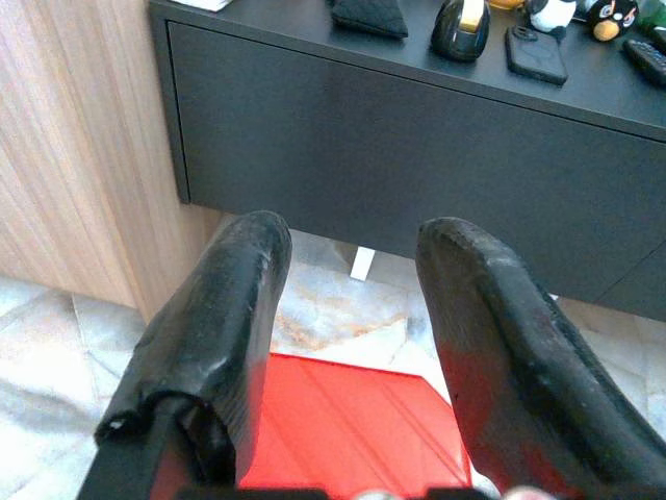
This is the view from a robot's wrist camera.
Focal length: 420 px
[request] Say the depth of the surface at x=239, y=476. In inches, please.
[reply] That's 2.7 inches.
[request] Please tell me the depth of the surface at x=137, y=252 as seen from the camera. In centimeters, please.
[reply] The surface at x=137, y=252 sits about 65.2 centimeters away.
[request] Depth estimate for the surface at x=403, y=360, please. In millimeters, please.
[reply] About 902 millimeters from the camera.
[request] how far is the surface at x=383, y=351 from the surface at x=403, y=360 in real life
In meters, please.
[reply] 0.047 meters or so.
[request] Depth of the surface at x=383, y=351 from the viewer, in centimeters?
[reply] About 91.0 centimeters.
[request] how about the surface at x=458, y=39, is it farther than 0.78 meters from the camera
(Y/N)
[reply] N
